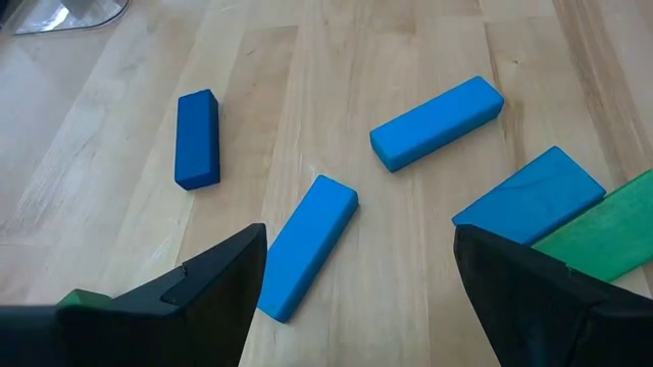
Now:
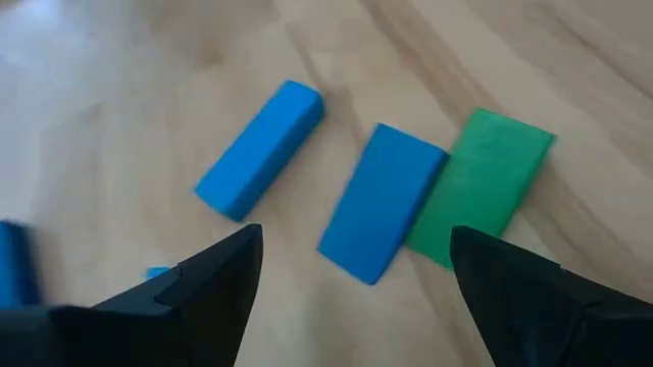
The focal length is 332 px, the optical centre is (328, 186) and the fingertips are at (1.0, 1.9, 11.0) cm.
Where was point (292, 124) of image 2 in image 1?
[470, 116]
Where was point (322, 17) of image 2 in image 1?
[522, 30]
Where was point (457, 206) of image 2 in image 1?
[591, 240]
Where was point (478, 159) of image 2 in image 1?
[631, 212]
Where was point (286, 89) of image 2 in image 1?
[473, 82]
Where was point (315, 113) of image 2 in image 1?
[492, 114]
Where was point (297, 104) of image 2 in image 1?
[480, 100]
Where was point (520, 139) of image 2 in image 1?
out of view
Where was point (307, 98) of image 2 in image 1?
[491, 99]
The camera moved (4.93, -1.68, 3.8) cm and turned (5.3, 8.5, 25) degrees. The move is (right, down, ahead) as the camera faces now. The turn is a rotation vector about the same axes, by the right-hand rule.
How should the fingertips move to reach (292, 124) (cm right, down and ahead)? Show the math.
In image 1: (470, 116)
Lens distortion: small
Without the rotation = (470, 116) rotated by (-5.3, -8.5, -25) degrees = (381, 109)
Parallax in x = 381 − 292 = 89 px
Pixels from centre = 381 − 328 = 53 px
Depth = (focal length × move right − pixels from centre × move ahead) ÷ parallax = (332 × 4.93 − 53 × 3.8) ÷ 89 = (1636.76 − 201.4) ÷ 89 = 1435.36 ÷ 89 = 16.1 cm
Right of the camera = (x − centre x) × depth ÷ focal length = (292 − 328) × 16.1 ÷ 332 = -1.7 cm
Down from the camera = (y − centre y) × depth ÷ focal length = (124 − 186) × 16.1 ÷ 332 = -3.0 cm
Offset = (right, down, depth) − fingertips = (-1.7, -3.0, 16.1) − (1.0, 1.9, 11.0) = (-2.7, -4.9, 5.1) cm
If I closed now, would that point be between the fingertips? no
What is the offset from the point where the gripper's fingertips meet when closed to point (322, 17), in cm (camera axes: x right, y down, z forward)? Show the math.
In image 1: (522, 30)
Lens distortion: small
Without the rotation = (522, 30) rotated by (-5.3, -8.5, -25) degrees = (388, 23)
Parallax in x = 388 − 322 = 66 px
Pixels from centre = 388 − 328 = 60 px
Depth = (focal length × move right − pixels from centre × move ahead) ÷ parallax = (332 × 4.93 − 60 × 3.8) ÷ 66 = (1636.76 − 228) ÷ 66 = 1408.76 ÷ 66 = 21.3 cm
Right of the camera = (x − centre x) × depth ÷ focal length = (322 − 328) × 21.3 ÷ 332 = -0.4 cm
Down from the camera = (y − centre y) × depth ÷ focal length = (17 − 186) × 21.3 ÷ 332 = -10.8 cm
Offset = (right, down, depth) − fingertips = (-0.4, -10.8, 21.3) − (1.0, 1.9, 11.0) = (-1.4, -12.7, 10.3) cm
If I closed now, would that point be between the fingertips? no
